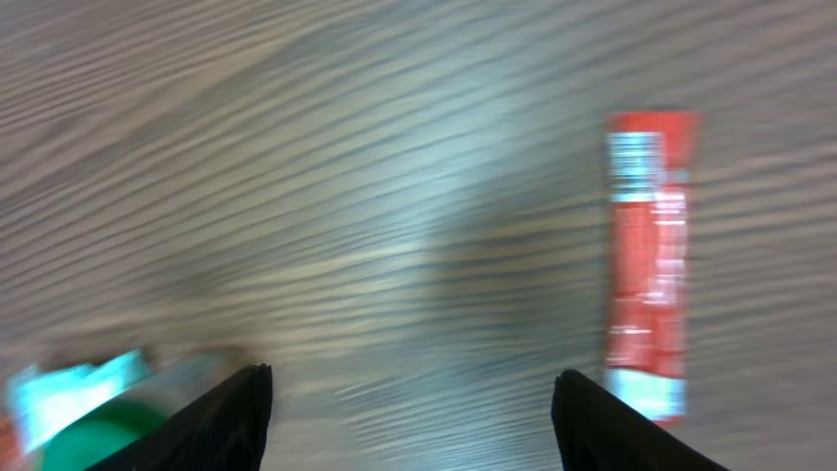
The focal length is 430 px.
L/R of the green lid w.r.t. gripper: left
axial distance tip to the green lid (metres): 0.050
